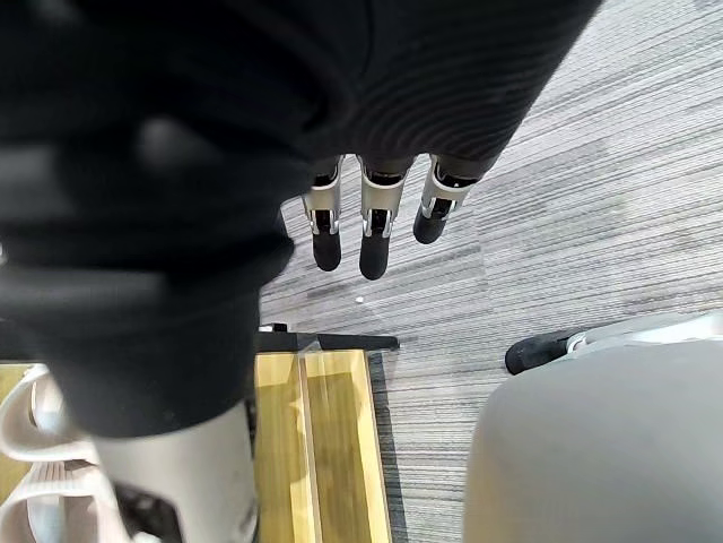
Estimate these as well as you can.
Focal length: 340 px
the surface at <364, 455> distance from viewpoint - 55.3 cm
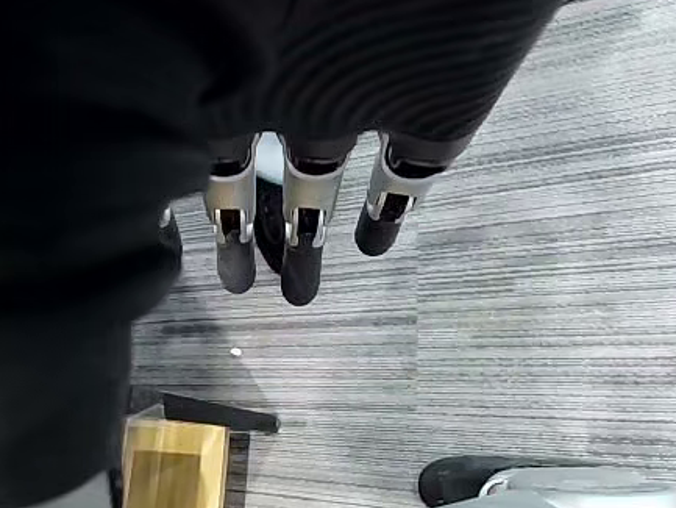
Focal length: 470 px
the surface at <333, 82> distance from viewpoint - 6.9 cm
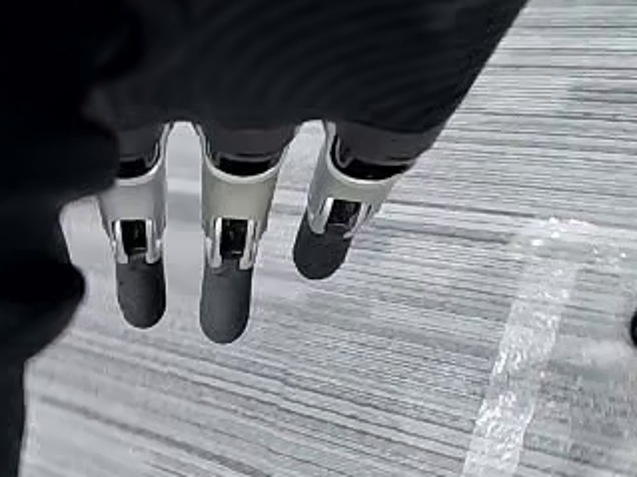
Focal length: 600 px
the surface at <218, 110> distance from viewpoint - 8.7 cm
